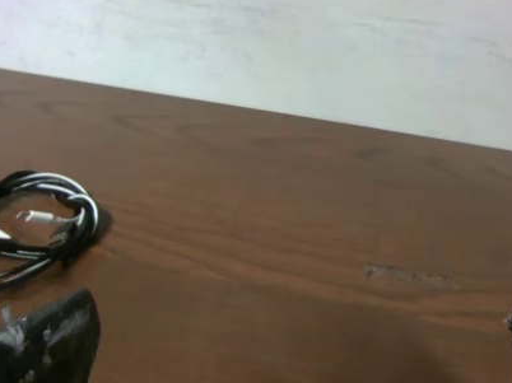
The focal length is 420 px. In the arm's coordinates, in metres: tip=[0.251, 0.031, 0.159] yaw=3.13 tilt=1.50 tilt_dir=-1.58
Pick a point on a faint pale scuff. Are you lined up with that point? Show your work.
Faint pale scuff: at (404, 272)
Where the gripper would land if lowered straight down: below the image
Error right in the image ≈ 0.100 m
Error up in the image ≈ 0.206 m
Image right, in the arm's axes = (cos(yaw), sin(yaw)) = (cos(3.13), sin(3.13)) = (-1.000, 0.012)
Image up, in the arm's axes = (-sin(yaw), cos(yaw)) = (-0.012, -1.000)
Move = error right × image right + error up × image up = 0.100 × (-1.000, 0.012) + 0.206 × (-0.012, -1.000) = (-0.102, -0.205) m
New position = tip + move = (0.251, 0.031) + (-0.102, -0.205) = (0.149, -0.174) m
Length of the move = √((-0.102)² + (-0.205)²) = 0.229 m
Lined up (within 0.02 m)? 0.229 ≥ 0.02, so no
